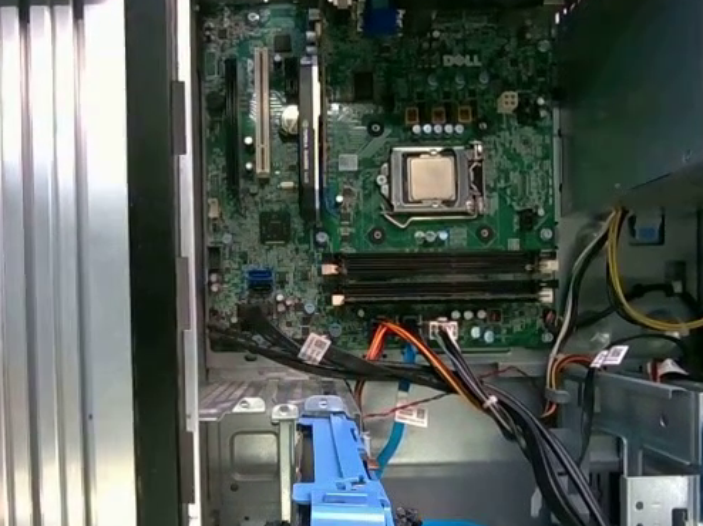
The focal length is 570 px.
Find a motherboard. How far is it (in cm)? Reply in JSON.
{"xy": [379, 145], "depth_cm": 39.3}
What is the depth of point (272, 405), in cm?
28.3
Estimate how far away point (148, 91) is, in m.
0.237
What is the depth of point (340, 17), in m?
0.390
